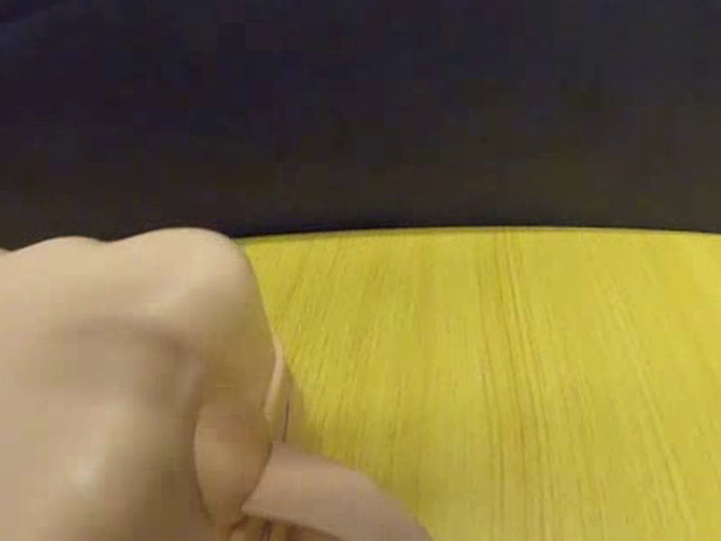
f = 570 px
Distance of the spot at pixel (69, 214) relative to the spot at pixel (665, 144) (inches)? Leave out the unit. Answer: 17.1
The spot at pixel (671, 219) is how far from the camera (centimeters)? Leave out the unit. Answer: 36.2
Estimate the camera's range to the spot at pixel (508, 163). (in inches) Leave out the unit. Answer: 13.6
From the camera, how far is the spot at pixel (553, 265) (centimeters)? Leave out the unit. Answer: 35.0
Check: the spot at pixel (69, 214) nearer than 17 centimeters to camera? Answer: No
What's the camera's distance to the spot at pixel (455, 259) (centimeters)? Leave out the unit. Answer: 36.5
